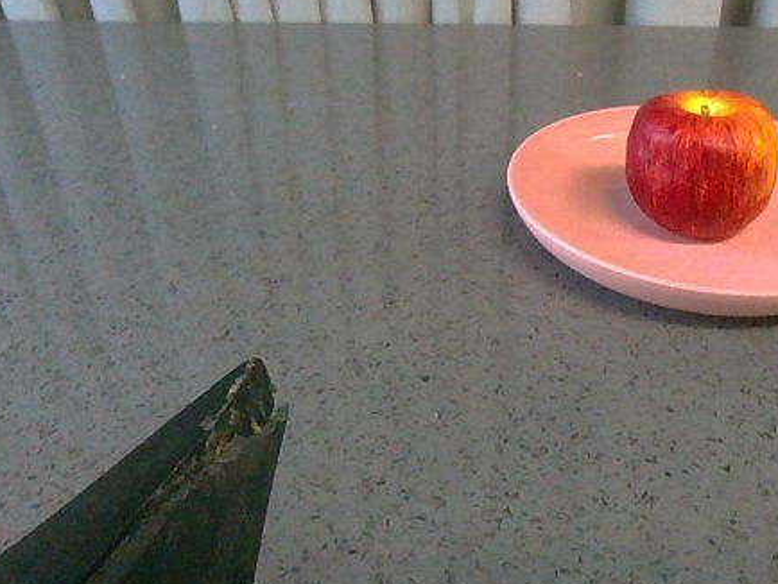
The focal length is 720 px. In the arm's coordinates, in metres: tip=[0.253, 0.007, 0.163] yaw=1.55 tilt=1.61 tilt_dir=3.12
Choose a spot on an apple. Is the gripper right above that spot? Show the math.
Apple: pixel (701, 154)
Spot straight below the gripper: below the image
Error right in the image ≈ 0.082 m
Error up in the image ≈ 0.208 m
Image right, in the arm's axes = (cos(yaw), sin(yaw)) = (cos(1.55), sin(1.55)) = (0.021, 1.000)
Image up, in the arm's axes = (-sin(yaw), cos(yaw)) = (-1.000, 0.021)
Move = error right * image right + error up * image up = 0.082 * (0.021, 1.000) + 0.208 * (-1.000, 0.021) = (-0.206, 0.086) m
Target = tip + move = (0.253, 0.007) + (-0.206, 0.086) = (0.047, 0.093) m
Length of the move = sqrt((-0.206)^2 + 0.086^2) = 0.223 m
Lined up (within 0.02 m)? 0.223 >= 0.02, so no
